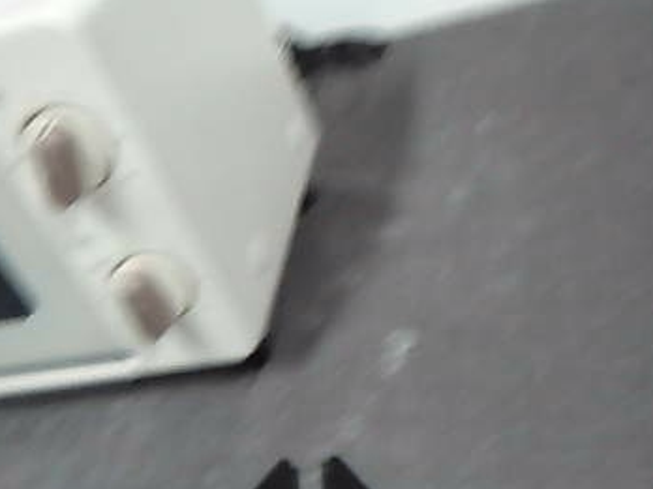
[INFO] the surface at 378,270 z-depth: 46.3 centimetres
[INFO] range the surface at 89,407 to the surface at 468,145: 27.9 centimetres
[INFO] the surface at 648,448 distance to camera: 32.1 centimetres
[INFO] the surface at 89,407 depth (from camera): 44.5 centimetres
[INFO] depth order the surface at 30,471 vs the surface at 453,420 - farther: the surface at 30,471
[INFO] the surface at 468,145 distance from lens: 53.9 centimetres
